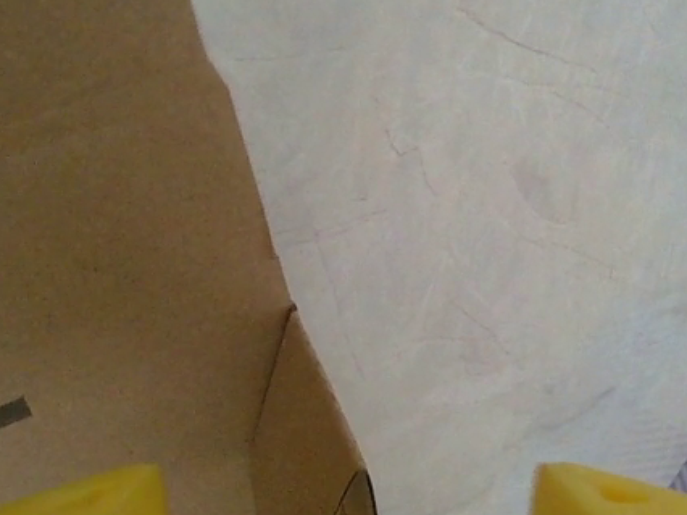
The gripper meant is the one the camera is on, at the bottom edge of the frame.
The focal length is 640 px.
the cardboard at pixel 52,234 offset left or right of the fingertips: Left: 2 in.
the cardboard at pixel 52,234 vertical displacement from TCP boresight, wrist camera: Up: 1 in.
